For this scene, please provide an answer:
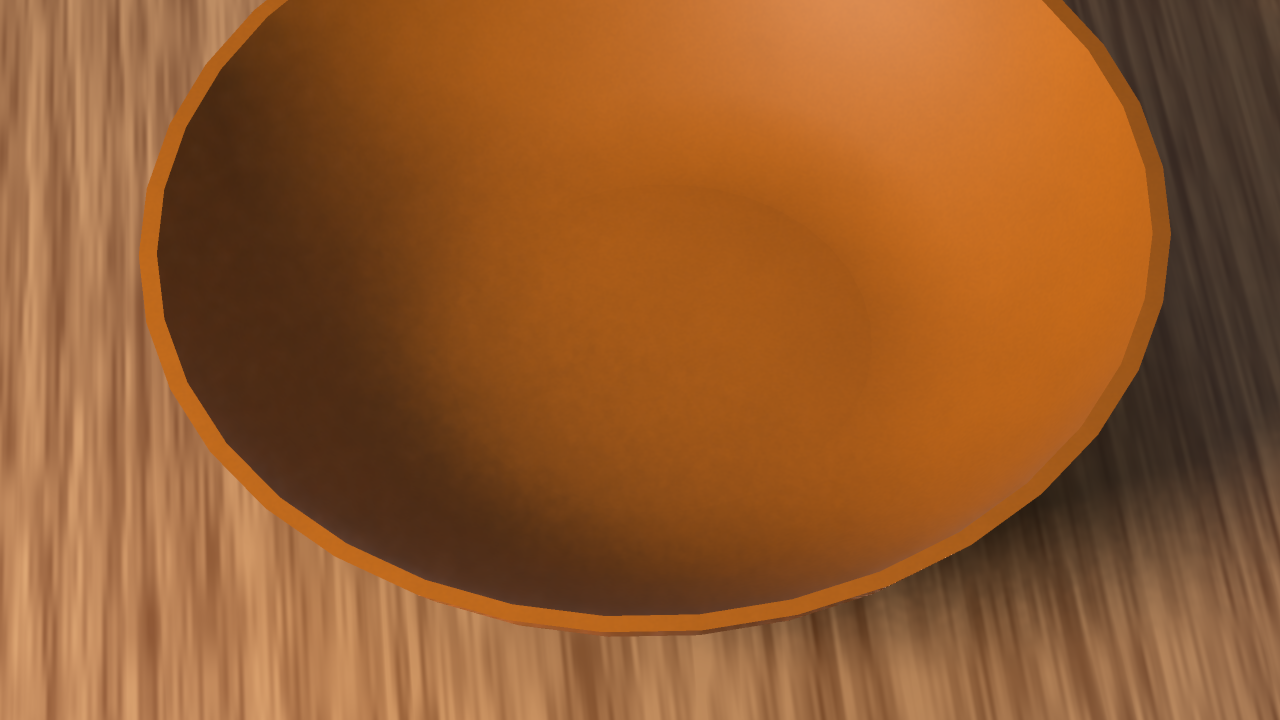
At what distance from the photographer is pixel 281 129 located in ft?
2.092

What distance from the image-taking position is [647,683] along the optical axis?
0.591 metres

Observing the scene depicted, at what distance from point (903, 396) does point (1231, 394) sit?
0.186 ft

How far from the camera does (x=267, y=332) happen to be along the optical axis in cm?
61.7

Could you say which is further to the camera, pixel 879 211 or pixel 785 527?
pixel 879 211

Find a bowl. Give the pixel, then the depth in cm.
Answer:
[653, 289], 63.9 cm

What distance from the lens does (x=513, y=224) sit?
2.131 ft

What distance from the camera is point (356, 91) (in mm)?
648

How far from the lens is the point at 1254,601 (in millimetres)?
597

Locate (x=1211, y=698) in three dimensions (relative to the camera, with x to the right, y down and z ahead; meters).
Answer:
(0.092, 0.054, 0.585)

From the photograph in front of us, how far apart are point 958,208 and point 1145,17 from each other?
2.73 inches

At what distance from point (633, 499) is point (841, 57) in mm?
98

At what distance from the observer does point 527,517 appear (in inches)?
23.92

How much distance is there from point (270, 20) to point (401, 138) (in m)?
0.033

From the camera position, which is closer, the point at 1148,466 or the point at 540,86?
the point at 1148,466

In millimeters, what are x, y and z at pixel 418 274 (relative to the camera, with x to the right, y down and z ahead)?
(-39, -15, 642)

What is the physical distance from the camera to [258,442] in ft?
1.936
